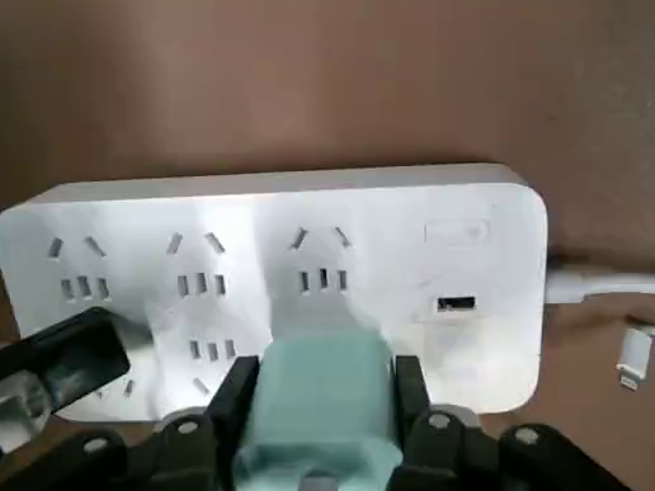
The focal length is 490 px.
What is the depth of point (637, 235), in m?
0.186
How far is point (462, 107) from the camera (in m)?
0.173
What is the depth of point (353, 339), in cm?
14.7
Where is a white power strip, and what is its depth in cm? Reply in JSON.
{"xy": [216, 265], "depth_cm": 16.2}
